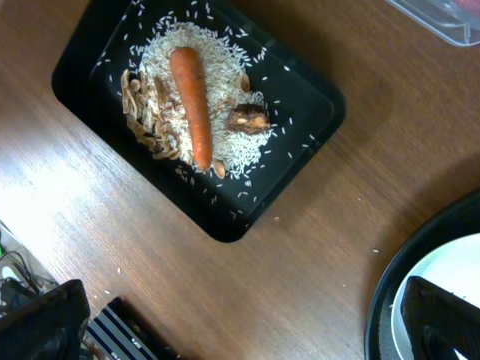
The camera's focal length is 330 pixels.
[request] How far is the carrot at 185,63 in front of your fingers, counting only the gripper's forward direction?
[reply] 26.6 cm from the fingertips.
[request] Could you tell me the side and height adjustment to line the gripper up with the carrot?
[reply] Shift 6.2 cm left and 3.6 cm up.
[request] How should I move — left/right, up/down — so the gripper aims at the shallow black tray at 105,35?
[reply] 16.0 cm left and 6.0 cm up, roughly.
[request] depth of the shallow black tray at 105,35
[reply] Depth: 36.1 cm.
